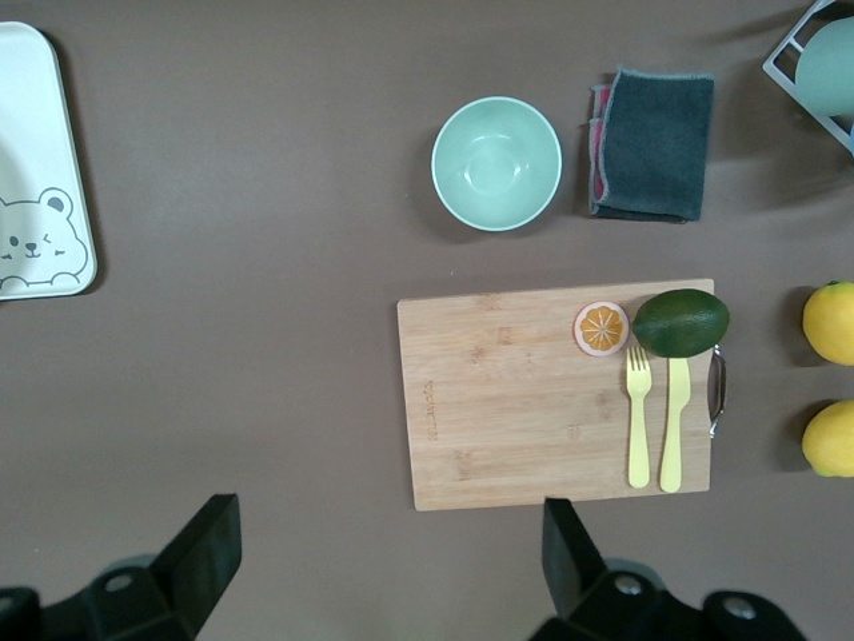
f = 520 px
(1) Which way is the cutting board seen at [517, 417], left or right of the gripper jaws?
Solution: Right, judging by the image.
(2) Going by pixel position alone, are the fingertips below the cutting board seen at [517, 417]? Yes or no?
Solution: Yes.
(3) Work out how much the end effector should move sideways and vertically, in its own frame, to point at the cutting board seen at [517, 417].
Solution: Move the gripper 0.107 meters to the right and 0.087 meters down.
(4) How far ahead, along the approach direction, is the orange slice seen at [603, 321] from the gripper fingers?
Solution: Something like 0.370 meters.
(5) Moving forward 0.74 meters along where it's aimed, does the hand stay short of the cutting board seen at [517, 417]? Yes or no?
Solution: No
